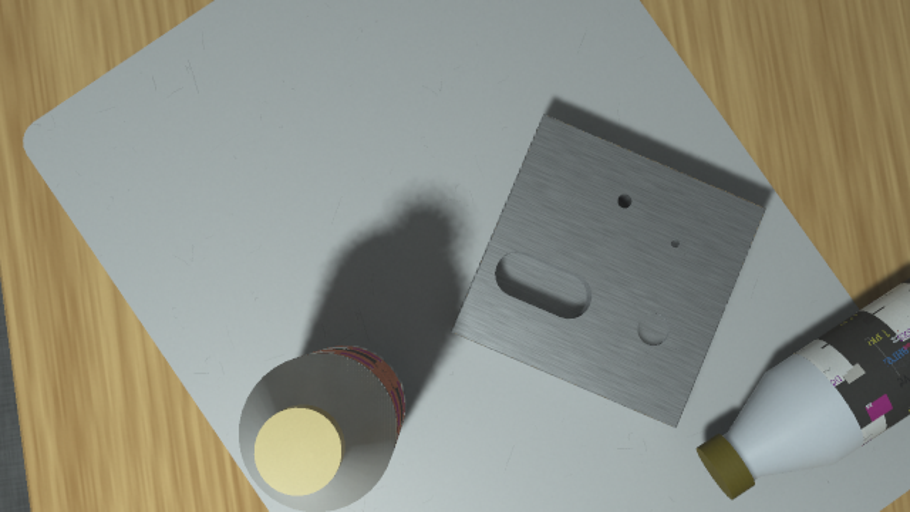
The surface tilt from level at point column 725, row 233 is 0 degrees.
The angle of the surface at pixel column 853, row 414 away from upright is 78 degrees.
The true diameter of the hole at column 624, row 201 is 7 mm.
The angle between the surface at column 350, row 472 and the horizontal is 64 degrees.
